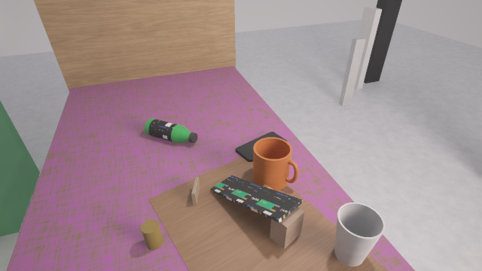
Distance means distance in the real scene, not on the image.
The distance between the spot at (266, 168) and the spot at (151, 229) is 27cm.
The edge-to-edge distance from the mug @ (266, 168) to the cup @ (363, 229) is 15cm.
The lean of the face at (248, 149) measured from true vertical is 90°.
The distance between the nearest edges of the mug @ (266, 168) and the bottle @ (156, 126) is 21cm.
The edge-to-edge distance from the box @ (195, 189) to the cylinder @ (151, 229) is 10cm.
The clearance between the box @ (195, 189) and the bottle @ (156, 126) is 16cm.
